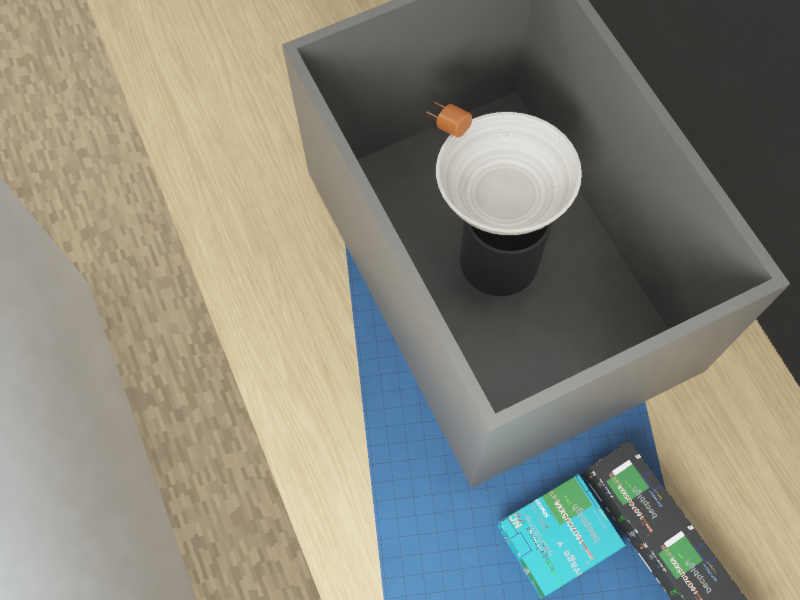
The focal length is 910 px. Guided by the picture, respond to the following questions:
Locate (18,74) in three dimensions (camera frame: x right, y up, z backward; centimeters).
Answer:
(-88.4, 52.2, -211.6)

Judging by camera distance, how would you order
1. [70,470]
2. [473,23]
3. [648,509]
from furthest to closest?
[70,470]
[473,23]
[648,509]

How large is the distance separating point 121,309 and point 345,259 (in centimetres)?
107.3

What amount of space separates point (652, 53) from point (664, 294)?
0.670 meters

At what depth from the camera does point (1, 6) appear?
7.190 ft

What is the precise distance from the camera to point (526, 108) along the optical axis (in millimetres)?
1017

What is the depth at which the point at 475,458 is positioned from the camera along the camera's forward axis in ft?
2.522

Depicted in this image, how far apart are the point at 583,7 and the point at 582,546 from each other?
0.475 m

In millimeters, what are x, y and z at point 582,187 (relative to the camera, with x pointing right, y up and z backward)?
(193, 119, -966)

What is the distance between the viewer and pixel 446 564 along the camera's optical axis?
0.836 metres

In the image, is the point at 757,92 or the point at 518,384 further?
the point at 757,92

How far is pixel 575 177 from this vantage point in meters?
0.821

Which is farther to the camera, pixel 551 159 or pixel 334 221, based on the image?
pixel 334 221

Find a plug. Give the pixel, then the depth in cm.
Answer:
[452,119], 82.5 cm

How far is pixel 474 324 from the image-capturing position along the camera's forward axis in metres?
0.921

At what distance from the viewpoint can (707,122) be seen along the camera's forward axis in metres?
1.354

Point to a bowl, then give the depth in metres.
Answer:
(509, 173), 0.865 metres

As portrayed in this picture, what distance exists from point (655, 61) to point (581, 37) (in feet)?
2.170

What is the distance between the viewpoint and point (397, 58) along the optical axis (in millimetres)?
868
